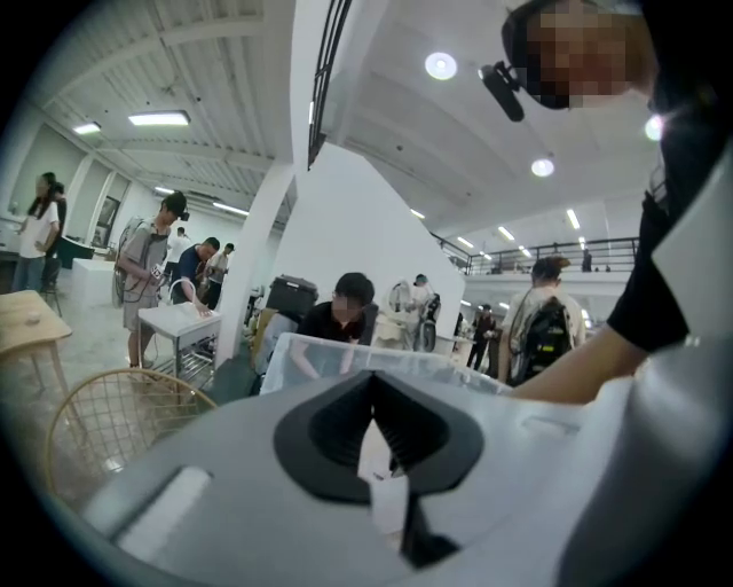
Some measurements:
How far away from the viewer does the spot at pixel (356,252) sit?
around 2.89m

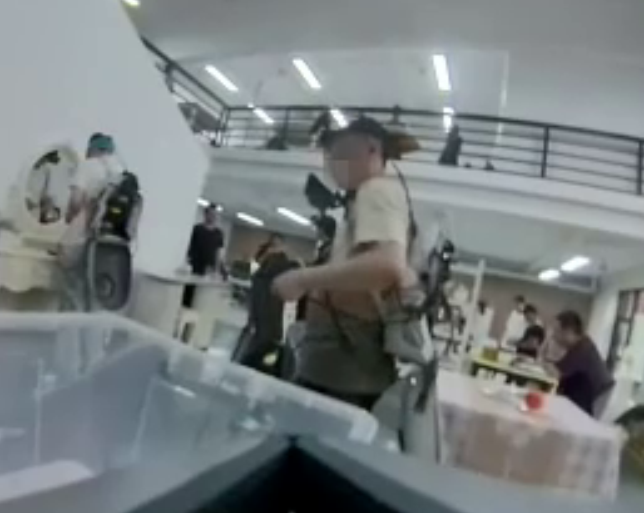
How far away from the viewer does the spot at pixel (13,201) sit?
around 2.11m

